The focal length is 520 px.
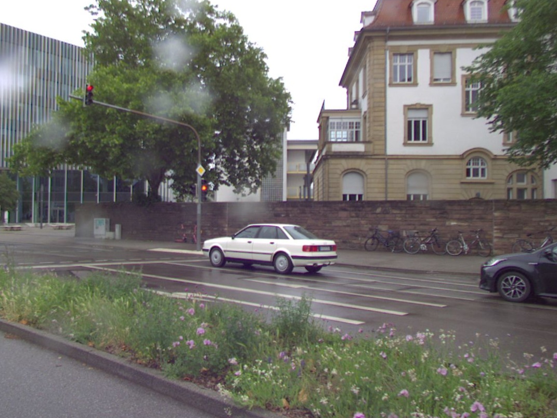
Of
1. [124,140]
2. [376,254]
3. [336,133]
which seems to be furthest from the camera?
[336,133]

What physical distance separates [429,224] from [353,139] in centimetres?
2238

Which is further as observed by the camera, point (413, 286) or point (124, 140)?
point (124, 140)

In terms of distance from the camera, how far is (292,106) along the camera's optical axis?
34798mm

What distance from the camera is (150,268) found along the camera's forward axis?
15.8 meters

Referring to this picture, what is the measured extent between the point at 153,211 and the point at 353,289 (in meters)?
21.0

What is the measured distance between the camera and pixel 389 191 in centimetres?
3934

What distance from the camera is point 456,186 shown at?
39241 millimetres

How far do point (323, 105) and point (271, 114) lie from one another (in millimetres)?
15633

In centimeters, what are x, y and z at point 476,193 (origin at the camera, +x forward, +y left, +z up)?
(3922, -1406, 111)

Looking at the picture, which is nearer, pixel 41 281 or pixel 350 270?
pixel 41 281

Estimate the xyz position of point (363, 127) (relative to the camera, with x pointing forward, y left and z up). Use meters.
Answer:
(43.25, -6.82, 6.49)

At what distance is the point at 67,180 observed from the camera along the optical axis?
73431 mm

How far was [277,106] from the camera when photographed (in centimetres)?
3196

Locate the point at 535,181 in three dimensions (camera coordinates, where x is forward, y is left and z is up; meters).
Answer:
(39.63, -18.23, 1.93)

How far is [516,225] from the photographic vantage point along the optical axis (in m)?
21.5

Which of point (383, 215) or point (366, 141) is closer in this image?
point (383, 215)

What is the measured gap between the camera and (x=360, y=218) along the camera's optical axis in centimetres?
2456

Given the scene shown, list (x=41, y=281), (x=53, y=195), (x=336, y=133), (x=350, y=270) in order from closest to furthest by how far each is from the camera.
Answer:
1. (x=41, y=281)
2. (x=350, y=270)
3. (x=336, y=133)
4. (x=53, y=195)

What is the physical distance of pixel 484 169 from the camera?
39.4m

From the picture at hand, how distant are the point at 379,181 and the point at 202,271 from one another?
2570cm

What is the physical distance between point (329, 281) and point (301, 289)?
0.80 meters

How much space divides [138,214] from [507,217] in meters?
20.6
